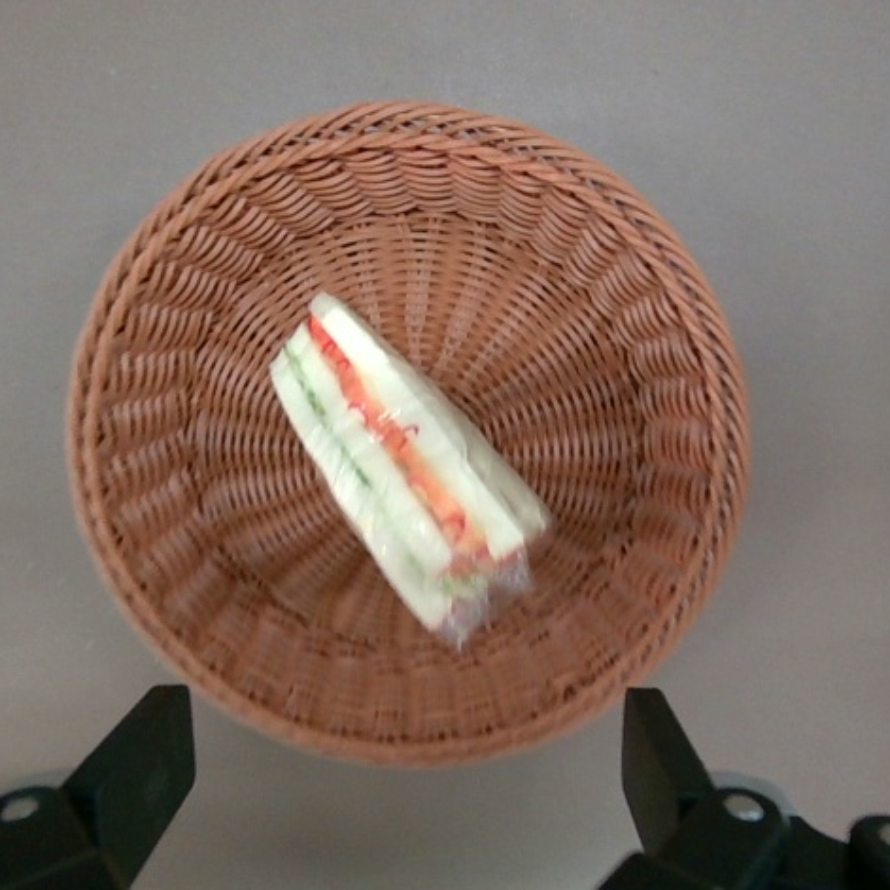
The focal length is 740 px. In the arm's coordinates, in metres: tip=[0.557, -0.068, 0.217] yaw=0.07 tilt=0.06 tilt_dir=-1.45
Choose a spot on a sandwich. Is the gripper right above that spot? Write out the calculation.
Sandwich: pixel (409, 460)
Where the gripper would land: (430, 559)
Gap right in the image ≈ -0.008 m
Gap up in the image ≈ 0.029 m
Image right, in the arm's axes = (cos(yaw), sin(yaw)) = (cos(0.07), sin(0.07)) = (0.998, 0.070)
Image up, in the arm's axes = (-sin(yaw), cos(yaw)) = (-0.070, 0.998)
Move = gap right × image right + gap up × image up = -0.008 × (0.998, 0.070) + 0.029 × (-0.070, 0.998) = (-0.010, 0.028) m
Goal = tip + move = (0.557, -0.068) + (-0.010, 0.028) = (0.547, -0.040) m
Length of the move = √((-0.010)² + 0.028²) = 0.030 m
Lined up (within 0.02 m)? 0.030 ≥ 0.02, so no
